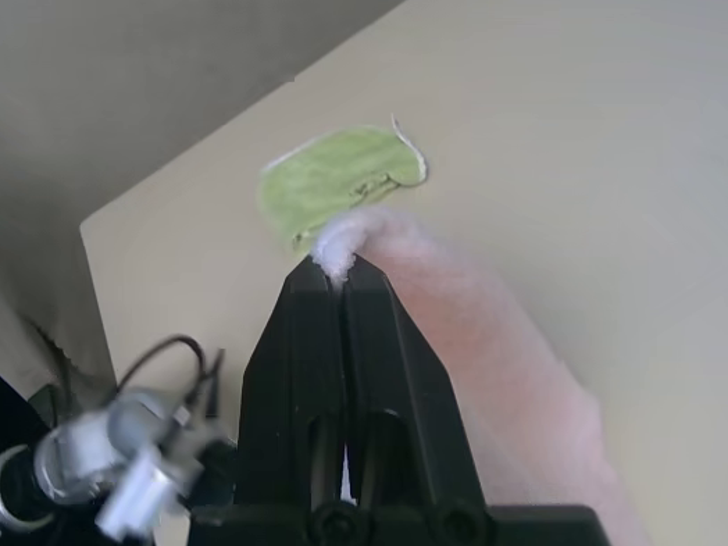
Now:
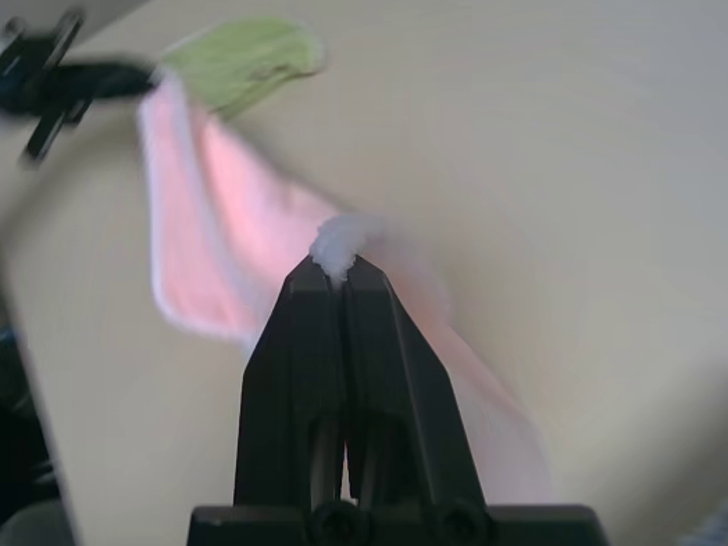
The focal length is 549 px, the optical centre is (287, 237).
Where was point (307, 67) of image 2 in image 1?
[409, 179]
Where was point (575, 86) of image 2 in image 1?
[720, 206]
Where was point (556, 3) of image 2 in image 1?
[685, 111]
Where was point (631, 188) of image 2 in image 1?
out of view
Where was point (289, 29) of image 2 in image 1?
[392, 142]
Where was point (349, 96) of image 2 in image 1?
[459, 213]
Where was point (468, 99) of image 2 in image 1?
[592, 218]
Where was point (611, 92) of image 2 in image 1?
out of view
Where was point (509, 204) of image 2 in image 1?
[651, 342]
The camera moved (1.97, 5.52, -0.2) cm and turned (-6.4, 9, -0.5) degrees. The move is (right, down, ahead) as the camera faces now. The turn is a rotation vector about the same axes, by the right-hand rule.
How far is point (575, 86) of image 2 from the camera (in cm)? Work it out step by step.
Same point in image 1: (720, 206)
Lens distortion: small
Corrected for the turn = (720, 206) rotated by (6.4, -9, 0.5) degrees = (599, 153)
Parallax in y = 153 - 86 = 67 px
Pixels from centre = 153 - 237 = -84 px
Depth = (focal length * move down - pixels from centre * move ahead) / parallax = (549 * 5.52 - (-84) * (-0.2)) / 67 = (3030.48 - 16.8) / 67 = 3013.68 / 67 = 45.0 cm
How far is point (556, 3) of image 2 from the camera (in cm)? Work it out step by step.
Same point in image 1: (685, 111)
Lens distortion: small
Corrected for the turn = (685, 111) rotated by (6.4, -9, 0.5) degrees = (577, 63)
Parallax in y = 63 - 3 = 60 px
Pixels from centre = 63 - 237 = -174 px
Depth = (focal length * move down - pixels from centre * move ahead) / parallax = (549 * 5.52 - (-174) * (-0.2)) / 60 = (3030.48 - 34.8) / 60 = 2995.68 / 60 = 49.9 cm
